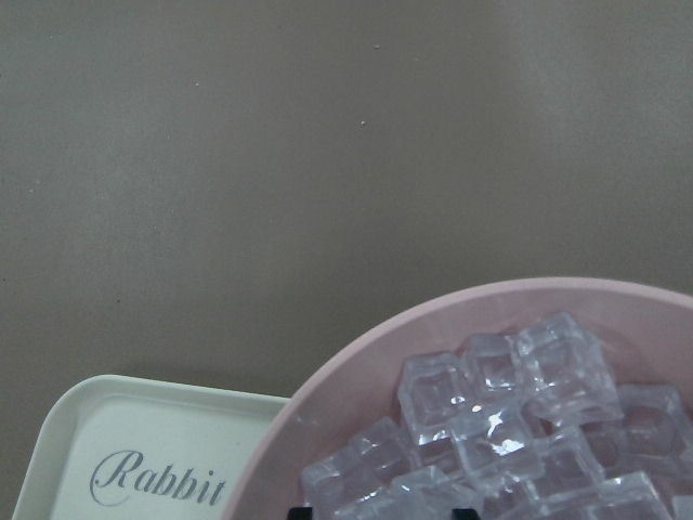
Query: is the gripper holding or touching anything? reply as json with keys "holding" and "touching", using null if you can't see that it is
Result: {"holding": null, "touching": null}
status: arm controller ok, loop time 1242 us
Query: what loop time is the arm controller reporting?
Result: 1242 us
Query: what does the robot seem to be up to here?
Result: it looks like it's reaching toward a pink bowl of clear cubes, maybe to pick some up.
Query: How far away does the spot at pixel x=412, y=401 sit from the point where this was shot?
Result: 177 millimeters.
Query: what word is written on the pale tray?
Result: rabbit, in fancy script
